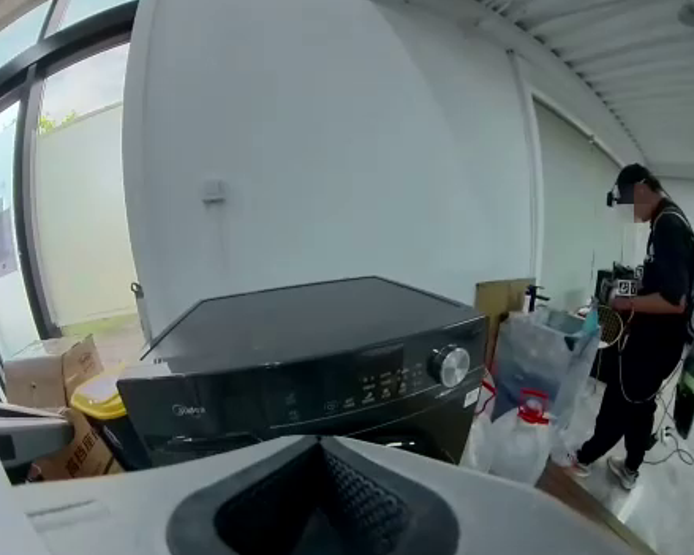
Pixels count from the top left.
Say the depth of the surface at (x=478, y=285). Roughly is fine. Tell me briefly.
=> Relative to the camera, the surface at (x=478, y=285) sits at a depth of 1.35 metres.
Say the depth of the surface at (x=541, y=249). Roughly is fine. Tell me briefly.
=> Relative to the camera, the surface at (x=541, y=249) sits at a depth of 1.50 metres.
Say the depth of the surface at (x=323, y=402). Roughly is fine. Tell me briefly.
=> Relative to the camera, the surface at (x=323, y=402) sits at a depth of 0.28 metres.
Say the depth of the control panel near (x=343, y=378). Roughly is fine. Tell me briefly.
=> Relative to the camera, the control panel near (x=343, y=378) sits at a depth of 0.28 metres.
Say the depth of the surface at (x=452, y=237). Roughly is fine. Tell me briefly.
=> Relative to the camera, the surface at (x=452, y=237) sits at a depth of 1.25 metres.
